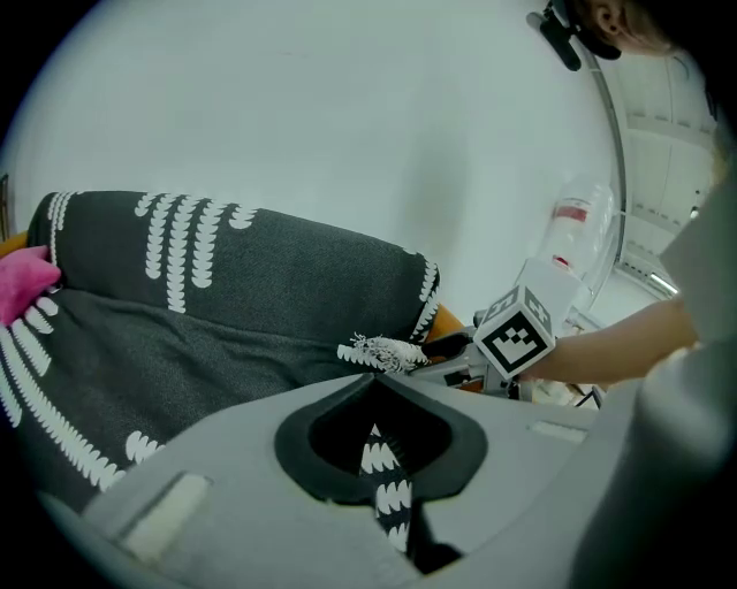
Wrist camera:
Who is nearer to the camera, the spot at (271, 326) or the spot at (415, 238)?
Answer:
the spot at (271, 326)
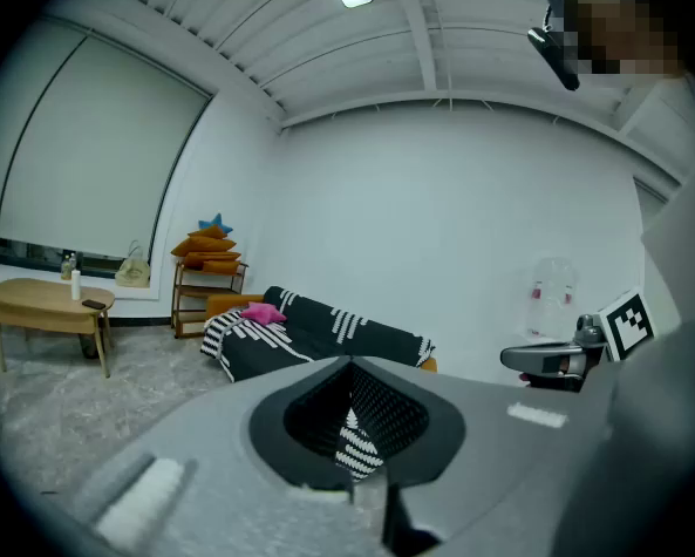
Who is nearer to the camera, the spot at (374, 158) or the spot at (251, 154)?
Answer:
the spot at (374, 158)
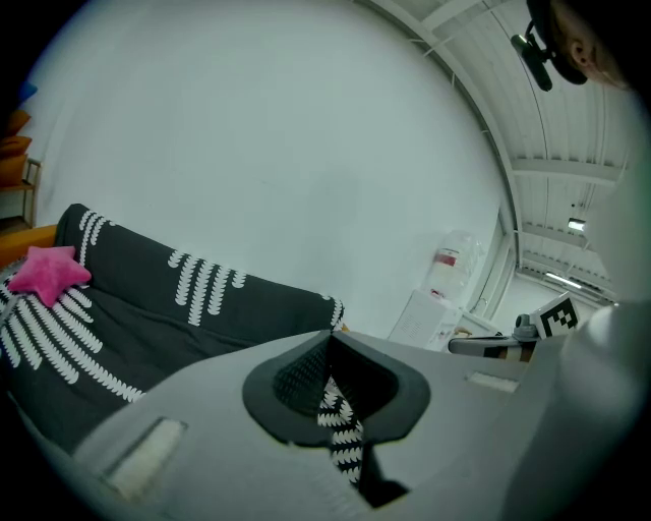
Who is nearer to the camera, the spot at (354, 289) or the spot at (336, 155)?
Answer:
the spot at (336, 155)
